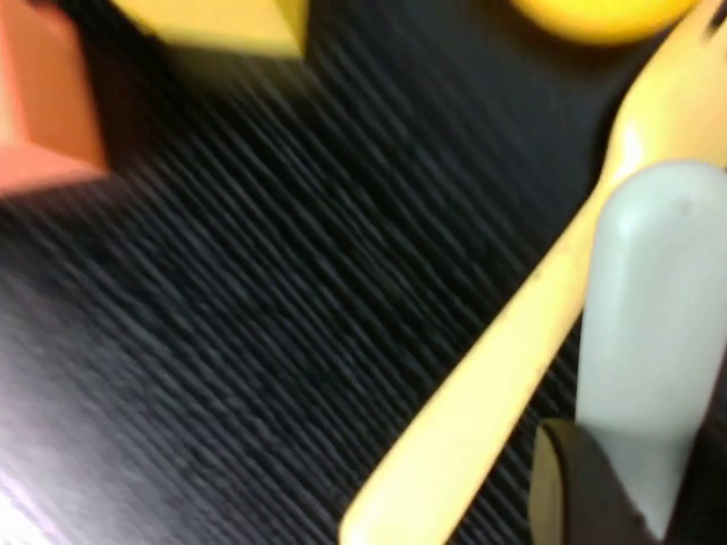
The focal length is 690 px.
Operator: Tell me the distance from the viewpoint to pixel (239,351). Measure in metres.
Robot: 0.185 m
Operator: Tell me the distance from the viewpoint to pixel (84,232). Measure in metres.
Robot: 0.187 m
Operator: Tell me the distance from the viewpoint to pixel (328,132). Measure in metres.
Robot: 0.183 m
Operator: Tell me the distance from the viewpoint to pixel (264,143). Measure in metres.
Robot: 0.184 m
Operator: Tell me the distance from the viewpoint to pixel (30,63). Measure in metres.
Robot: 0.157 m
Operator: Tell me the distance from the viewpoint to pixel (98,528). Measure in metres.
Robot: 0.188 m
